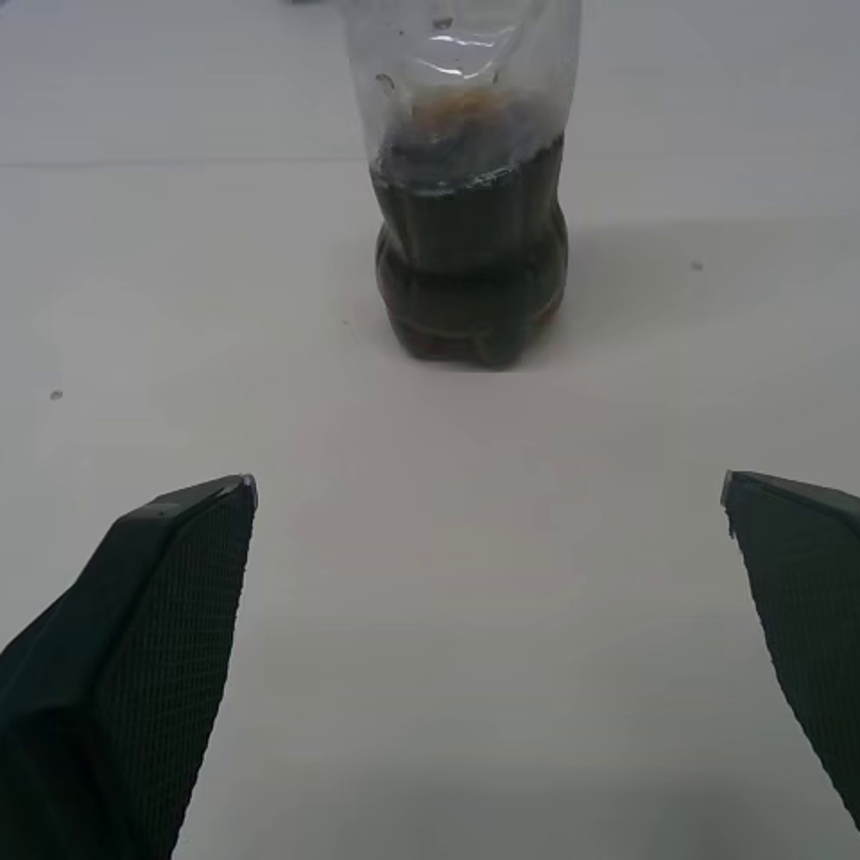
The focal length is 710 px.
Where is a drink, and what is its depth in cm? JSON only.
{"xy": [464, 174], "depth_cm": 18.0}
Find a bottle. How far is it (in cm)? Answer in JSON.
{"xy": [464, 85], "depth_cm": 16.6}
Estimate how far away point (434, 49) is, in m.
0.162
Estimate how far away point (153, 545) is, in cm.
7.2
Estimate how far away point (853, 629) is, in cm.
7.3
